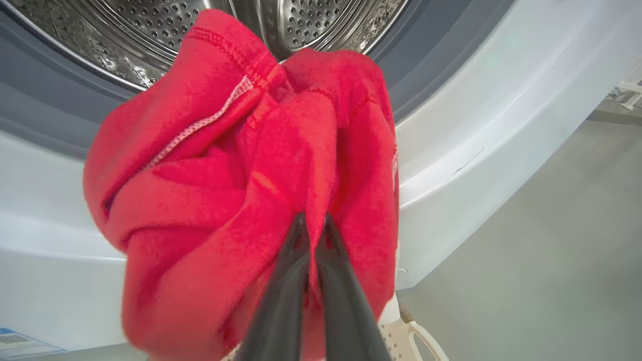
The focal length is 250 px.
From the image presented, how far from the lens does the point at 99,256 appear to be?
0.20m

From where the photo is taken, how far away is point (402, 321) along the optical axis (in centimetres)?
30.4

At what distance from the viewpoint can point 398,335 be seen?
301 millimetres
